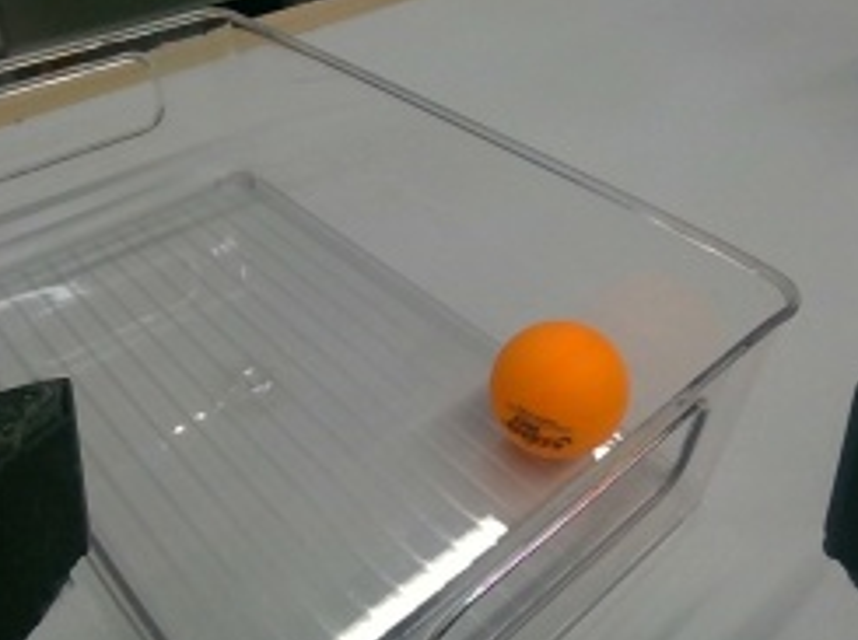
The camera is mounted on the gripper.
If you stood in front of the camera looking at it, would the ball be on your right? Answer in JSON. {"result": "no"}
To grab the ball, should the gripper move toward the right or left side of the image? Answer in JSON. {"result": "right"}
